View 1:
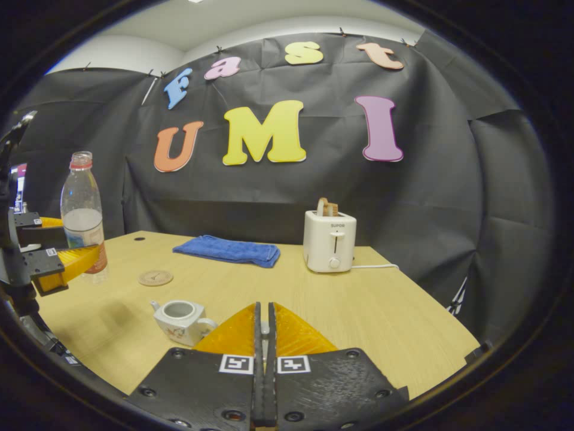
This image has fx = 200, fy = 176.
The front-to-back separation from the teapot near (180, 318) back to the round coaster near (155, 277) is 7.4 inches.
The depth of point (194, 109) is 31.2 inches.
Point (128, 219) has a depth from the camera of 34.8 inches.
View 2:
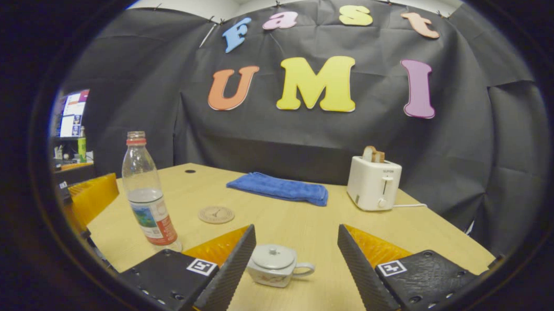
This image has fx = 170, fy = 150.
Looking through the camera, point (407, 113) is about 19.2 inches away.
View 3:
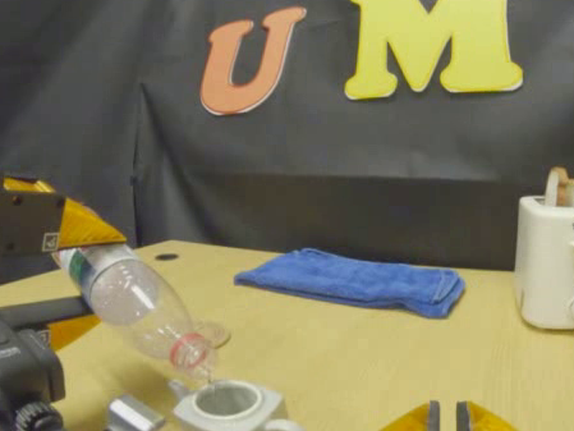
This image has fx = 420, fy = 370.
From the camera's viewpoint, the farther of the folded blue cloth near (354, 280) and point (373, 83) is point (373, 83).
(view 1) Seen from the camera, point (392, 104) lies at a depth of 20.7 inches.
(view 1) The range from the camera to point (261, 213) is 29.5 inches.
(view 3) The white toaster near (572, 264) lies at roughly 14.2 inches from the camera.
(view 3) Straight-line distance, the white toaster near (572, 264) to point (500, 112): 14.0 inches.
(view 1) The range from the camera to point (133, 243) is 24.1 inches.
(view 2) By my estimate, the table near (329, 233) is 12.7 inches from the camera.
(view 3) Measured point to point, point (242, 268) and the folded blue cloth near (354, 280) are 10.5 inches apart.
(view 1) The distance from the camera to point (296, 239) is 29.2 inches.
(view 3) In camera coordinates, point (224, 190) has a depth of 40.4 inches.
